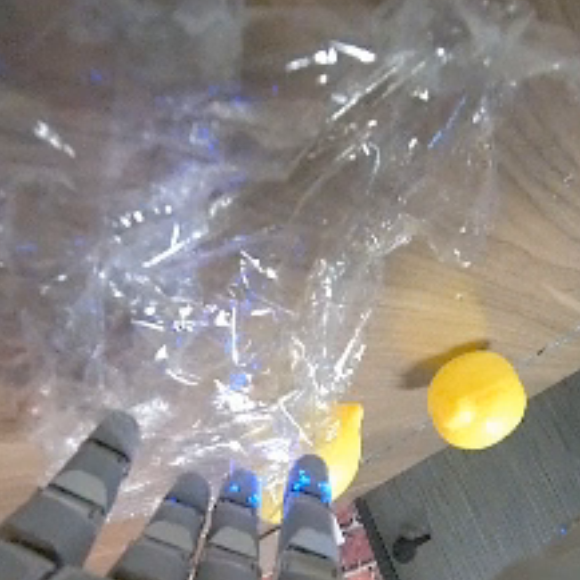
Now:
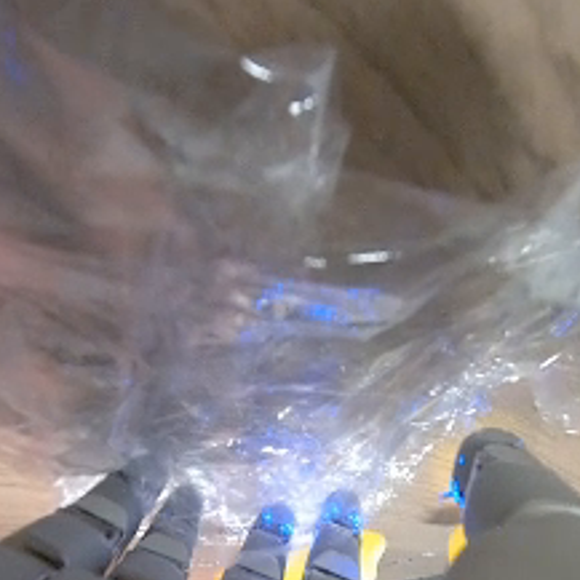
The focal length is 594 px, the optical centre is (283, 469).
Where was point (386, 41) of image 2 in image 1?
out of view
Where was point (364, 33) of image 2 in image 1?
out of view
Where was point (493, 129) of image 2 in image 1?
out of view
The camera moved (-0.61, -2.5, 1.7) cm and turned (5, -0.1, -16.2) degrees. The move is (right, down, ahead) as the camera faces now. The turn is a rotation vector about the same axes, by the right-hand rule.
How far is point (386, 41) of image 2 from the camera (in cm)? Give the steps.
Same point in image 1: out of view, so can't triangulate
Estimated depth ≈ 7.2 cm
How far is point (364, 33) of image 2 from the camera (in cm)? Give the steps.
Same point in image 1: out of view, so can't triangulate
Estimated depth ≈ 7.0 cm
